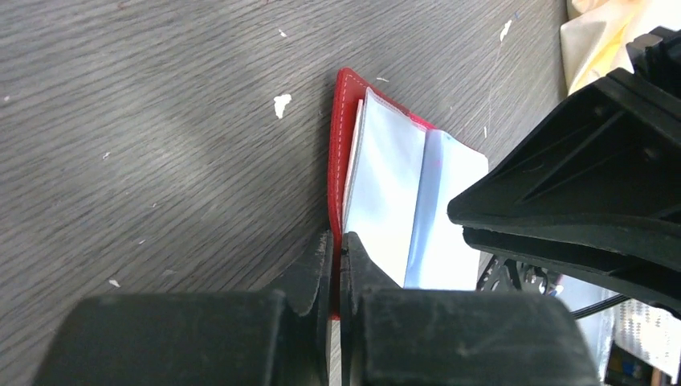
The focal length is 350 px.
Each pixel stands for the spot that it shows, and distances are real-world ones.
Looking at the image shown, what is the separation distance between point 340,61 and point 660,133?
11.7 cm

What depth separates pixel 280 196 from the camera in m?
0.138

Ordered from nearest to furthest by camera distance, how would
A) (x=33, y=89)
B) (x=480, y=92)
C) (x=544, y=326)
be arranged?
(x=544, y=326)
(x=33, y=89)
(x=480, y=92)

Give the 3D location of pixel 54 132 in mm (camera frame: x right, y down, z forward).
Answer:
(-74, -16, 89)

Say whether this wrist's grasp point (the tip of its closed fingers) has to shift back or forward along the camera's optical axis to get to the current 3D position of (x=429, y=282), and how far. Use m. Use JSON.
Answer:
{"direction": "forward", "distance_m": 0.051}

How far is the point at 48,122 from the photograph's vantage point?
3.45 inches

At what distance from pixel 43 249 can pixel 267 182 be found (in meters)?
0.069

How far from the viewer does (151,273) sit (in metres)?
0.107

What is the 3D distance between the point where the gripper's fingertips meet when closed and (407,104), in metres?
0.090

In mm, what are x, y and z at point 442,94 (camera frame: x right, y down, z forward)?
(65, -63, 218)

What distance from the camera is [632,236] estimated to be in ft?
0.321

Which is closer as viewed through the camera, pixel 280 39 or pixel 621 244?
pixel 621 244

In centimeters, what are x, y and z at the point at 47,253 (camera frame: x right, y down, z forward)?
(-7.6, 1.5, 8.9)

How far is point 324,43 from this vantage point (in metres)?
0.149

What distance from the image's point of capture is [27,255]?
86 mm

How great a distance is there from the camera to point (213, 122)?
0.117m

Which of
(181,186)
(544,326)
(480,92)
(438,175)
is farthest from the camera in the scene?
(480,92)

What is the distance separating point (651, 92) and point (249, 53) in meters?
0.136

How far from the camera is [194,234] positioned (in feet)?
0.379

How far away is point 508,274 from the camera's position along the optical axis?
30.8cm

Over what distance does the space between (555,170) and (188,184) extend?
0.132 meters

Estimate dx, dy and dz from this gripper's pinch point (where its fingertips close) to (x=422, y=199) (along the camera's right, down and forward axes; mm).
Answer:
(48, -16, 43)

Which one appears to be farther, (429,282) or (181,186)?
(429,282)

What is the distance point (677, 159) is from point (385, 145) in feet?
0.342

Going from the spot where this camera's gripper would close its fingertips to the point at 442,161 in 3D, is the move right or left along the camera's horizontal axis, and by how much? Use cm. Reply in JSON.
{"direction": "right", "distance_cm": 6.0}

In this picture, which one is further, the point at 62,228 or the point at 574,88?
the point at 574,88

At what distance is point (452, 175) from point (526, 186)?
6.5cm
